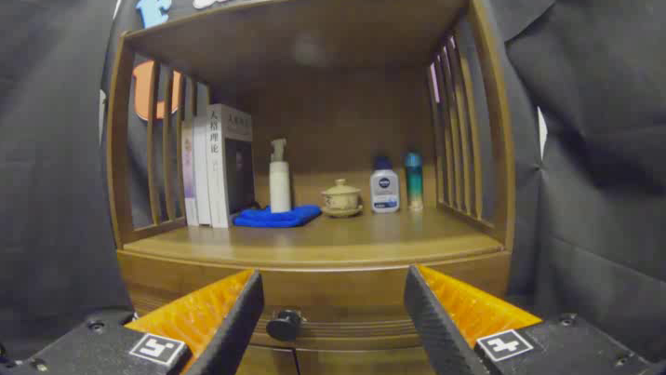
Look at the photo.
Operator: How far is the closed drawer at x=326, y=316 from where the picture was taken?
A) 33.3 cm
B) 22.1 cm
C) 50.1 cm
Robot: A
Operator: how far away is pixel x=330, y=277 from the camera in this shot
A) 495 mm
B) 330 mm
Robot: B
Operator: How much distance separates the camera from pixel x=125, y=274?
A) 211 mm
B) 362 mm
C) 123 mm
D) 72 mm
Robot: B
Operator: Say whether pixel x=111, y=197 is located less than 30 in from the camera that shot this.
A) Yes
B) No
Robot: A
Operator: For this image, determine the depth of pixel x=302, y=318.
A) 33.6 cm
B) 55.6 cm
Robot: A
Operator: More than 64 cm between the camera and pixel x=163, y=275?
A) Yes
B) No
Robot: B
